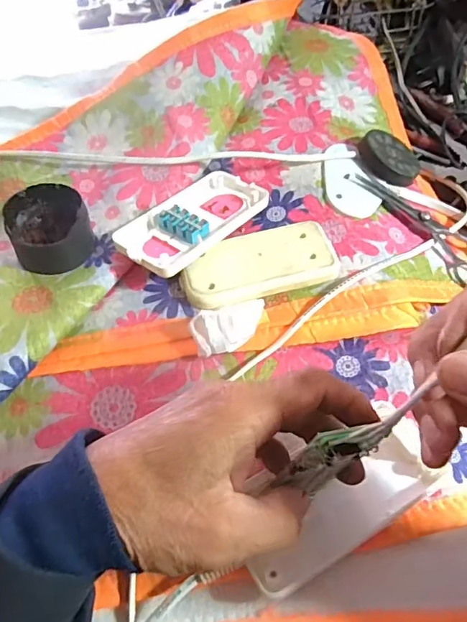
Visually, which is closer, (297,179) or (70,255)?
(70,255)

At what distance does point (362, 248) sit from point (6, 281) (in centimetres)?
26.8

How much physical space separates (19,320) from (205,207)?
169 millimetres

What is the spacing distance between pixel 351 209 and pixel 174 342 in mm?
185

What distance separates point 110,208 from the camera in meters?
0.40

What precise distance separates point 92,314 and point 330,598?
9.29 inches

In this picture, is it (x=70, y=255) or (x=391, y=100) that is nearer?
(x=70, y=255)

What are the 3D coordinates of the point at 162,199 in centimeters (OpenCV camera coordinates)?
(-5.8, -9.2, 40.1)

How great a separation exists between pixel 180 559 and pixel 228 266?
0.707 ft

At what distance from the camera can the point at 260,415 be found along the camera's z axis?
209 millimetres

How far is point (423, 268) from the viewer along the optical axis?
0.39 meters

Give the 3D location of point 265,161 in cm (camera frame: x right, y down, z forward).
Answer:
(2.9, -13.4, 43.5)

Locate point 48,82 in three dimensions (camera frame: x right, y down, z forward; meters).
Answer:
(-0.201, -0.248, 0.528)

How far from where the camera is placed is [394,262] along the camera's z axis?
0.38 metres

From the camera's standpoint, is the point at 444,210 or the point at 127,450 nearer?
the point at 127,450

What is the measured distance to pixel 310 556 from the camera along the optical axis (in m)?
0.26

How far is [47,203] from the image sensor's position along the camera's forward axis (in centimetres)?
37.3

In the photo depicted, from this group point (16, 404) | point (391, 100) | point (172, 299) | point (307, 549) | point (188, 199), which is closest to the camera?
point (307, 549)

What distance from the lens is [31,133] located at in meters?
0.44

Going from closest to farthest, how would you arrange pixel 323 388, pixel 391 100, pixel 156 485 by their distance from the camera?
pixel 156 485 < pixel 323 388 < pixel 391 100

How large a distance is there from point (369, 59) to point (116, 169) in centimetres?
30.2

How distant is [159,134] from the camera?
1.391ft

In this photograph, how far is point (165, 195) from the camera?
404 mm
